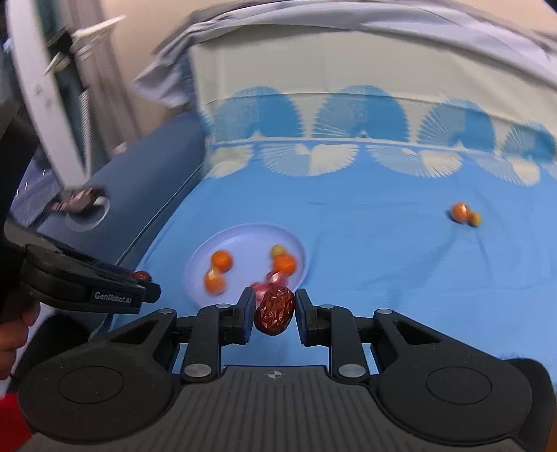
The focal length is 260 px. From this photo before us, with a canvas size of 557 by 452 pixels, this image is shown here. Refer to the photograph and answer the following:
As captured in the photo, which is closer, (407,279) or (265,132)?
(407,279)

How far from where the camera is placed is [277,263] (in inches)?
16.06

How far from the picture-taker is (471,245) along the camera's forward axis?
380 mm

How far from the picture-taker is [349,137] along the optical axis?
0.708 meters

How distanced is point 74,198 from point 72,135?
0.725m

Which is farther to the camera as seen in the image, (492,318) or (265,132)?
(265,132)

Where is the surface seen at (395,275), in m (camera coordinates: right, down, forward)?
(0.181, 0.076, 0.373)

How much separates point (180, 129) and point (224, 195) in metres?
0.270

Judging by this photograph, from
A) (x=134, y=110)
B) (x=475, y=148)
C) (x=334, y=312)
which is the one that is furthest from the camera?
(x=134, y=110)

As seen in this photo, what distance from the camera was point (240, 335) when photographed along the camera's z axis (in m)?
0.092

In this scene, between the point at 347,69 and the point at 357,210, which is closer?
the point at 357,210

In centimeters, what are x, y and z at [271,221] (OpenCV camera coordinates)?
(-1.4, -1.0, 53.8)

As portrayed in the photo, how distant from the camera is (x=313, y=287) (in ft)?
1.271

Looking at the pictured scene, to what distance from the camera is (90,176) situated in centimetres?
74.6

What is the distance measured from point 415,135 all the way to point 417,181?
0.198 m

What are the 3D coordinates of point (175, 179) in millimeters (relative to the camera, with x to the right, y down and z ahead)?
(-262, -120, 623)

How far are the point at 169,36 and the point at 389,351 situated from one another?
0.956 m

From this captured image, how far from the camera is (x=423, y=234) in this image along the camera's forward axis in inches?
16.83

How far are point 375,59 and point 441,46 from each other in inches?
8.34

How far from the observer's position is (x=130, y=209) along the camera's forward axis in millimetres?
477

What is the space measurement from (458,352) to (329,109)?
28.82 inches

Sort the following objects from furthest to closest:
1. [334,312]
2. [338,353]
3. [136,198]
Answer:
[136,198]
[334,312]
[338,353]

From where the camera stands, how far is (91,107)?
2.373 feet
